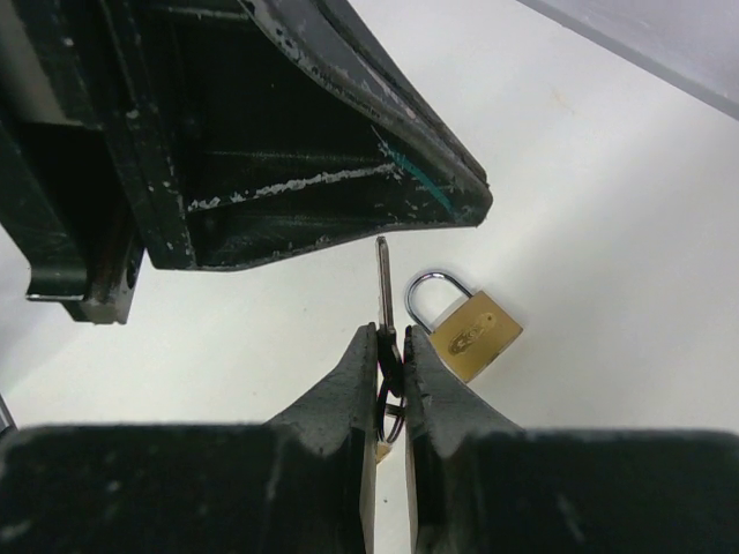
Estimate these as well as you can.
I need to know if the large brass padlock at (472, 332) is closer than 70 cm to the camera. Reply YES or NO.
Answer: YES
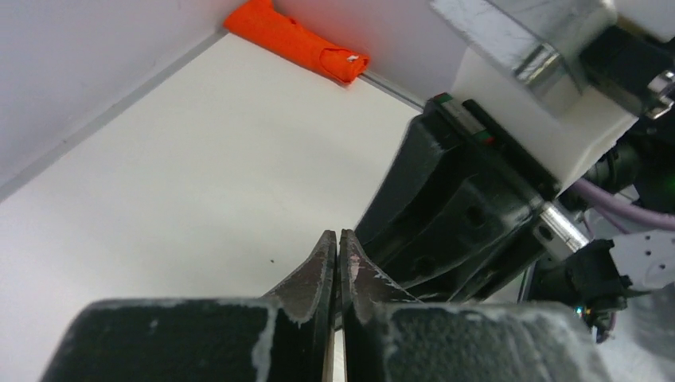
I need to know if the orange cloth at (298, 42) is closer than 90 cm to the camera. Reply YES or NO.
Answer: YES
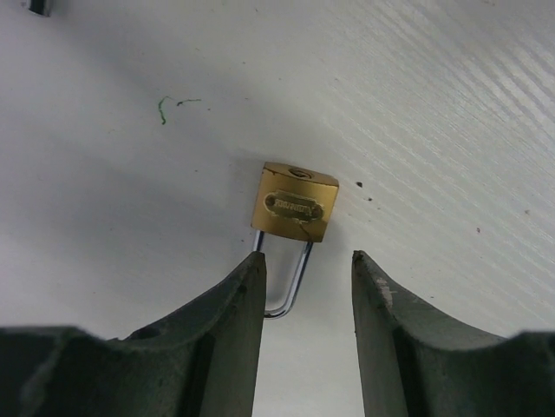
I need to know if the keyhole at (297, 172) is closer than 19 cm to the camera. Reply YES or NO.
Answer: YES
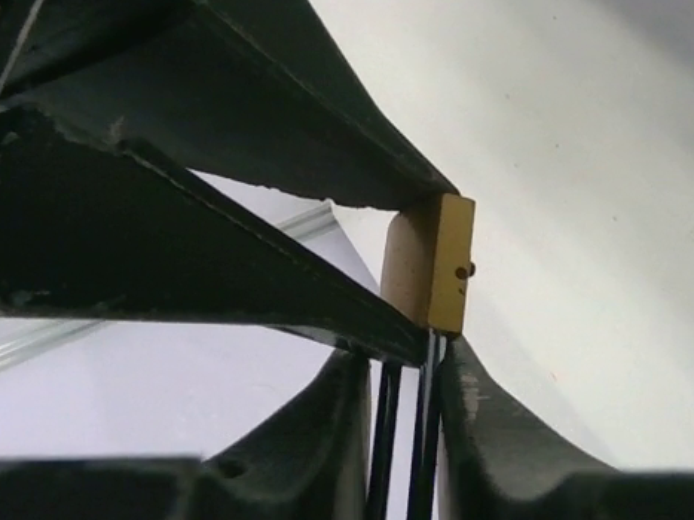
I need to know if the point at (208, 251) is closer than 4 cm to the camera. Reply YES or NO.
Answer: NO
